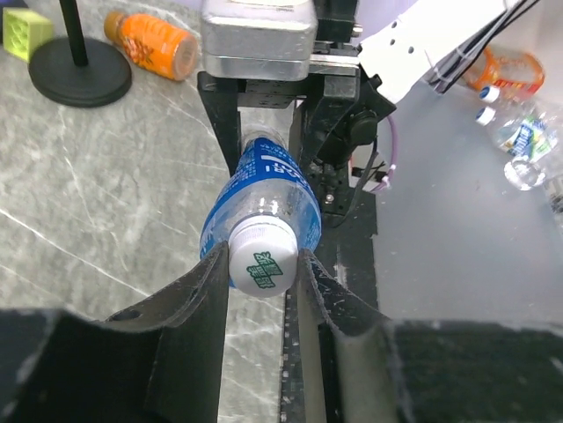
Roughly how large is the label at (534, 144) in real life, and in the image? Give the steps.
True size ≈ 6.5 cm
Endpoints: (518, 131), (547, 154)
Size in pixels = √((547 − 518)² + (154 − 131)²) = 37 px
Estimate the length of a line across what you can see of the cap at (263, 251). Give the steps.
True size ≈ 3.5 cm
Endpoints: (263, 215), (263, 297)
Size in pixels = 297 − 215 = 82 px
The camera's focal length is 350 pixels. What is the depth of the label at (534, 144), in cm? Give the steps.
Depth = focal length × true size ÷ size in pixels = 350 × 6.5 ÷ 37 = 61.5 cm
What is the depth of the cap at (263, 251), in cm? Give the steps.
Depth = focal length × true size ÷ size in pixels = 350 × 3.5 ÷ 82 = 14.9 cm
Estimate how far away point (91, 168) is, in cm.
38.5
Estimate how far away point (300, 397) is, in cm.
34.0
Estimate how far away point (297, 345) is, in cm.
36.4
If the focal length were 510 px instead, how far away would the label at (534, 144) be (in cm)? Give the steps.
Depth = focal length × true size ÷ size in pixels = 510 × 6.5 ÷ 37 = 89.6 cm
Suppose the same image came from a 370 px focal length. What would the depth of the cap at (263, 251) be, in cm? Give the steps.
Depth = focal length × true size ÷ size in pixels = 370 × 3.5 ÷ 82 = 15.8 cm
